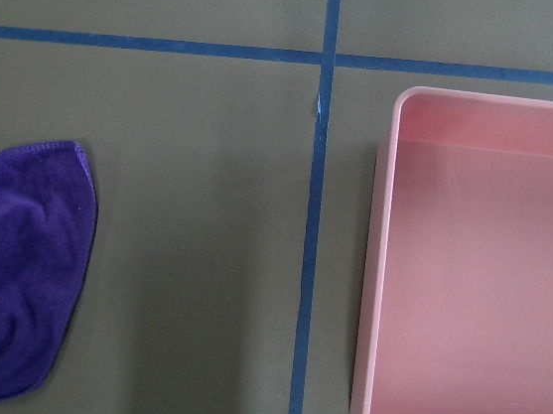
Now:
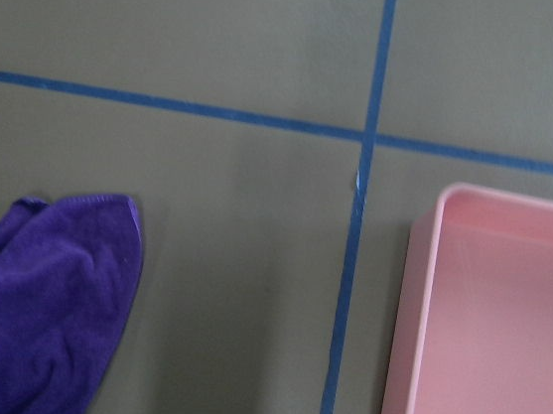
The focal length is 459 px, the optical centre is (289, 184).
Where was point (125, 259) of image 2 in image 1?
[78, 207]
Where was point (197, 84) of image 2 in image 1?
[138, 15]
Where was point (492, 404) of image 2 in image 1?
[471, 323]
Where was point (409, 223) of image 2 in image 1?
[376, 145]
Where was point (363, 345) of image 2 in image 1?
[335, 274]
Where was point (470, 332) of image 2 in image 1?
[444, 252]
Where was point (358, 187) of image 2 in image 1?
[320, 111]
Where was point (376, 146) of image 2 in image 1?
[336, 67]
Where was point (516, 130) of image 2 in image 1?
[484, 37]
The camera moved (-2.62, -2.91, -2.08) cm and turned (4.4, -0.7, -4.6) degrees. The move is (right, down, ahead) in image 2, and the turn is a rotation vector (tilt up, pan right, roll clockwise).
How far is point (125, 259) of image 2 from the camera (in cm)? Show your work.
Match in image 1: (78, 207)
Lens distortion: small
Without the rotation = (78, 207) rotated by (-4.4, 0.7, 4.6) degrees = (81, 225)
Shift in x = 81 - 125 = -44 px
Pixels from centre = 81 - 289 = -208 px
Depth = (focal length · move right - pixels from centre · move ahead) / shift = (459 · (-2.62) - (-208) · (-2.08)) / (-44) = (-1202.58 - 432.64) / (-44) = -1635.22 / (-44) = 37.2 cm
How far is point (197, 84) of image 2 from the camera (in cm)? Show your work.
Match in image 1: (138, 15)
Lens distortion: small
Without the rotation = (138, 15) rotated by (-4.4, 0.7, 4.6) degrees = (160, 44)
Shift in y = 44 - 84 = -40 px
Pixels from centre = 44 - 184 = -140 px
Depth = (focal length · move down - pixels from centre · move ahead) / shift = (459 · (-2.91) - (-140) · (-2.08)) / (-40) = (-1335.69 - 291.2) / (-40) = -1626.89 / (-40) = 40.7 cm
